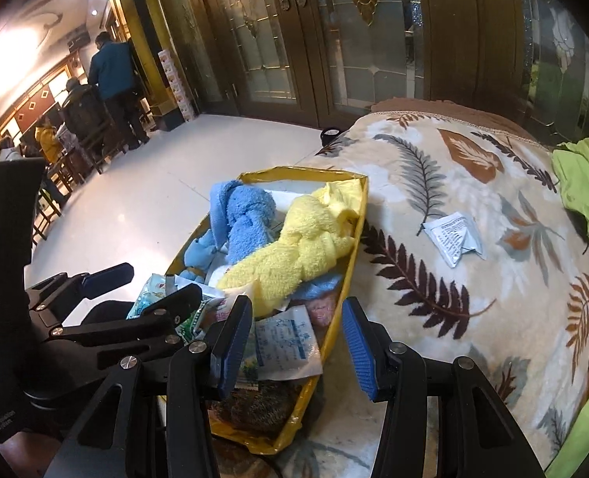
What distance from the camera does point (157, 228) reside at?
1.056 meters

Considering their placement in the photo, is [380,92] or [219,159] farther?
[219,159]

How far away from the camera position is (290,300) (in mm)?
204

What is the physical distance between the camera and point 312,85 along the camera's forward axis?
3.829 ft

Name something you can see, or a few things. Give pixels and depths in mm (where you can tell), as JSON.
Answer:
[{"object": "lime-green garment", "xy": [587, 186]}, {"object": "knotted blue towel", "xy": [244, 213], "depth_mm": 248}, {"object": "yellow towel", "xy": [299, 244], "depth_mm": 193}, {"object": "shallow yellow box", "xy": [353, 256], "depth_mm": 204}, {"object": "loose white sachet", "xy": [453, 236], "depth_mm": 225}, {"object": "leaf-patterned blanket", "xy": [454, 302], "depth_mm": 196}]

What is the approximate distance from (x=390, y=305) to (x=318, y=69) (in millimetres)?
1302

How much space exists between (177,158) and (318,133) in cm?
103.3

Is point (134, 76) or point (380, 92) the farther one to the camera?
point (134, 76)

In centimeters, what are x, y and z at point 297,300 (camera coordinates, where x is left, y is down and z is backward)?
(-0.3, 5.4, -20.5)

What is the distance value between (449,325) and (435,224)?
0.408 feet

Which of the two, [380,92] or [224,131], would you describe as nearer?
[380,92]

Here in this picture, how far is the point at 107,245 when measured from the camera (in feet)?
3.572

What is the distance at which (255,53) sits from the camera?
1.234m

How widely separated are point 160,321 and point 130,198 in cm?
167.5

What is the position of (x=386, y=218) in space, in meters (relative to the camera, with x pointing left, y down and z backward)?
(-0.112, -0.026, -0.280)

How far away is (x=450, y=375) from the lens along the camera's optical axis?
6.1 centimetres

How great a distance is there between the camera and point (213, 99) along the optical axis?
1934mm

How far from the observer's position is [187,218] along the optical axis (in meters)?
1.047
